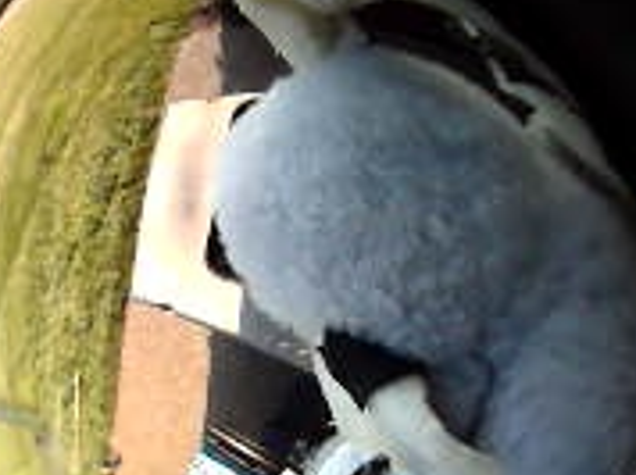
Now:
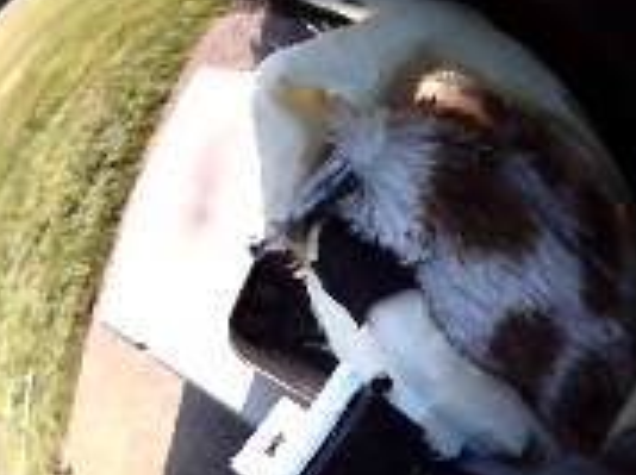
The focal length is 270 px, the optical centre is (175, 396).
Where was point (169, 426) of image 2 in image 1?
[202, 397]
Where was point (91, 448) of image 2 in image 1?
[136, 433]
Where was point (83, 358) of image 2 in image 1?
[123, 352]
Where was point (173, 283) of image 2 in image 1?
[179, 256]
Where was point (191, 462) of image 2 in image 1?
[225, 427]
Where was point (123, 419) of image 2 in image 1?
[162, 399]
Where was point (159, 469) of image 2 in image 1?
[198, 439]
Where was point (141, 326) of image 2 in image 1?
[162, 295]
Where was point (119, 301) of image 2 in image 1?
[144, 278]
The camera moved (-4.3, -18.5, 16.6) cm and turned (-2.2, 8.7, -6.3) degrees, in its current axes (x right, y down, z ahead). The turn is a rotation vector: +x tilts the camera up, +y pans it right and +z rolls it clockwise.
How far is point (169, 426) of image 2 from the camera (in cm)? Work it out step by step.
In image 1: (202, 397)
Lens distortion: small
Corrected for the turn = (202, 397) rotated by (2.2, -8.7, 6.3) degrees = (161, 387)
Parallax in y = 387 − 426 = -39 px
Pixels from centre = 387 − 396 = -9 px
Depth = (focal length × move down − pixels from centre × move ahead) / parallax = (270 × (-18.5) − (-9) × 16.6) / (-39) = (-4995 − (-149.4)) / (-39) = -4845.6 / (-39) = 124.2 cm
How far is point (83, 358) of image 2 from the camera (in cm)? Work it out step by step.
In image 1: (123, 352)
Lens distortion: small
Corrected for the turn = (123, 352) rotated by (2.2, -8.7, 6.3) degrees = (84, 331)
Parallax in y = 331 − 358 = -27 px
Pixels from centre = 331 − 396 = -65 px
Depth = (focal length × move down − pixels from centre × move ahead) / parallax = (270 × (-18.5) − (-65) × 16.6) / (-27) = (-4995 − (-1079)) / (-27) = -3916 / (-27) = 145.0 cm
